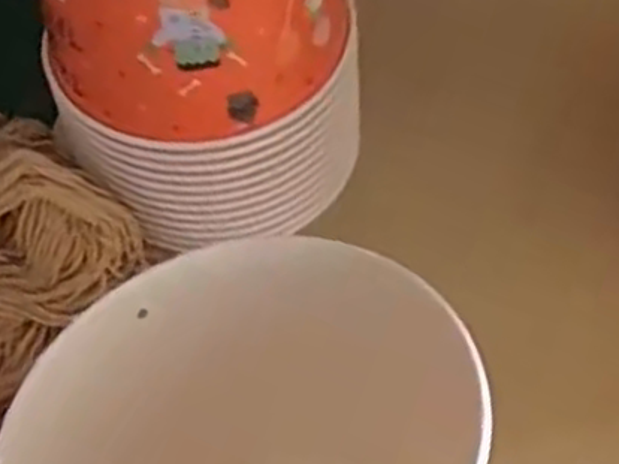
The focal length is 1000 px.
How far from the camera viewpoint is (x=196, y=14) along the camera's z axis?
0.41 metres

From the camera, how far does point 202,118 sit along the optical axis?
1.531 ft

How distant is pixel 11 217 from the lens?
1.569 feet

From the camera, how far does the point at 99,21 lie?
16.66 inches

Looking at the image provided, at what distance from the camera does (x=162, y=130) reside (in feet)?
1.57

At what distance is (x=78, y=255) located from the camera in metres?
0.48

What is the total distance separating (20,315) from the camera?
0.47 metres

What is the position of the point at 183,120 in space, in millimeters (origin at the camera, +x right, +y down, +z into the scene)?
(-60, -53, 471)

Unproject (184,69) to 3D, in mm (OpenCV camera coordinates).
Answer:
(-55, -71, 433)

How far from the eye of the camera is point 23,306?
0.47m

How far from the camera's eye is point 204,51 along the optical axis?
42.4cm
